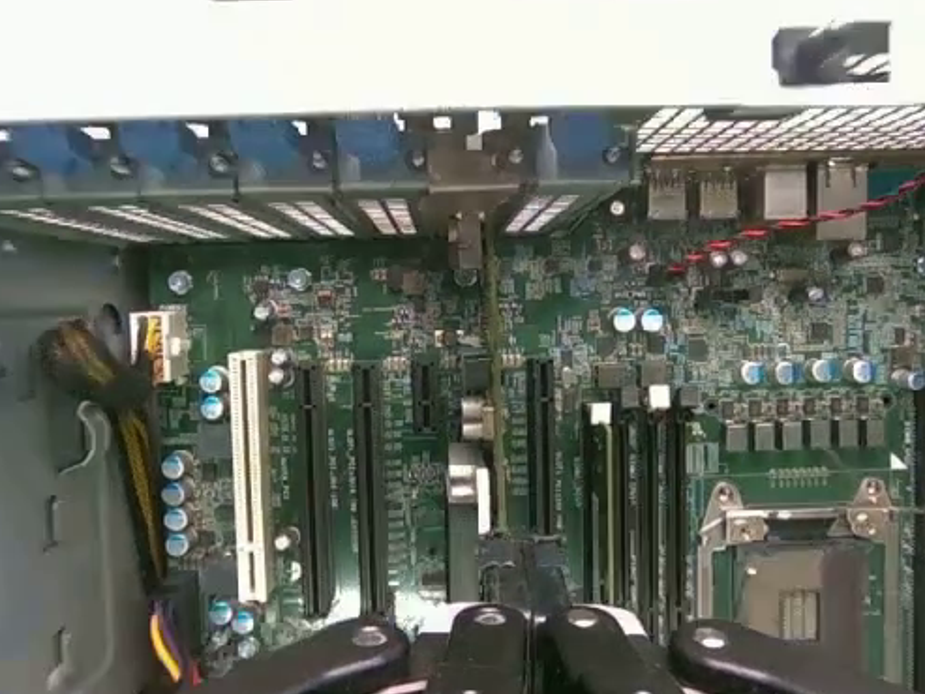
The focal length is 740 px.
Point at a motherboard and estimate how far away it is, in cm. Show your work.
Position in the image: (668, 415)
Endpoints: (160, 415), (914, 423)
Apparent size = sqrt((914 - 160)^2 + (423 - 415)^2) = 754 px
Physical size: about 27.6 cm
Depth = focal length * physical size / apparent size = 740 * 27.6 / 754 = 27.1 cm
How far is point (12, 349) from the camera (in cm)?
18.8
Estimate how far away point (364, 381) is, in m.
0.26
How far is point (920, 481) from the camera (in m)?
0.27
